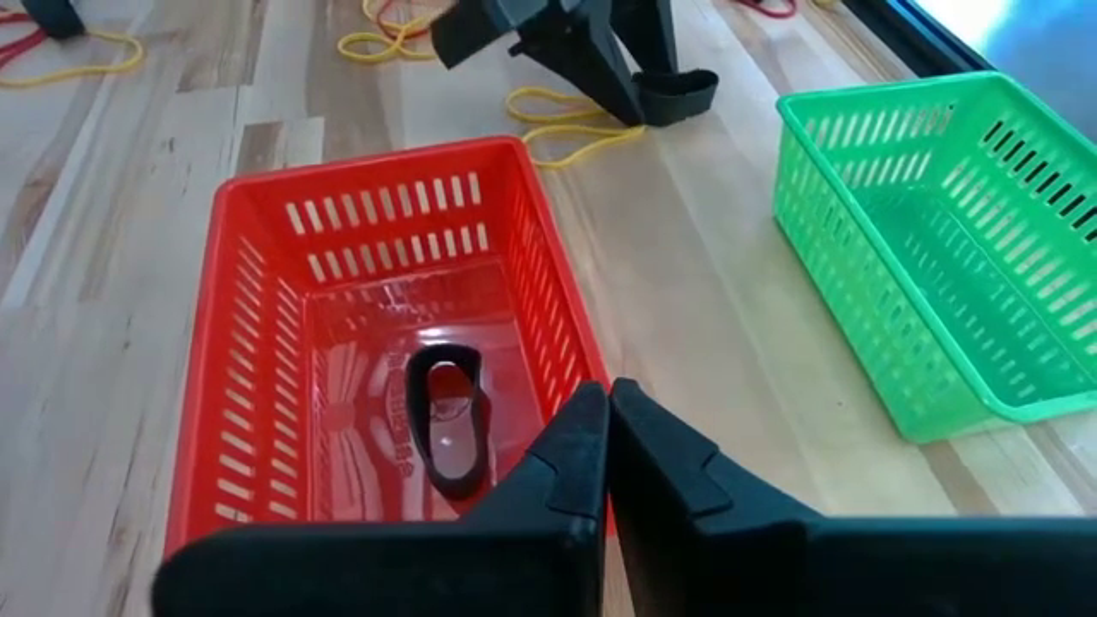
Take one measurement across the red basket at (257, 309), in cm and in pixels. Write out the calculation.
Real span ≈ 11.5 cm
Edge pixels: (190, 362), (587, 314)
Span in pixels = √((587 - 190)² + (362 - 314)²) = 400 px
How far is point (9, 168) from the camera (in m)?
0.286
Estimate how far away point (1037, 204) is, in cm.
23.5
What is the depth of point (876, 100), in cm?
24.2
